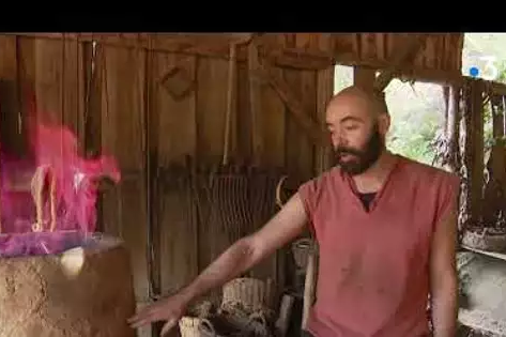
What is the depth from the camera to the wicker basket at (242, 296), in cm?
244.5
